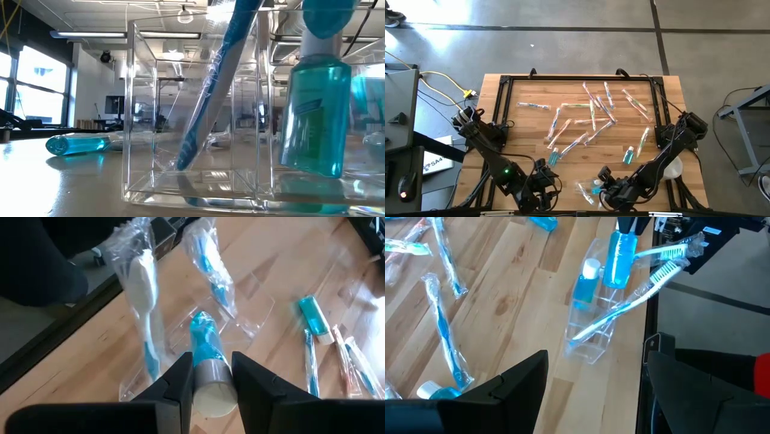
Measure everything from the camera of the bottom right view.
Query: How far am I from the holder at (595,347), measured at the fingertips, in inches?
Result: 8.8 in.
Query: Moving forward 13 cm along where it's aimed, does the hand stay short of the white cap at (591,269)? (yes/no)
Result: Yes.
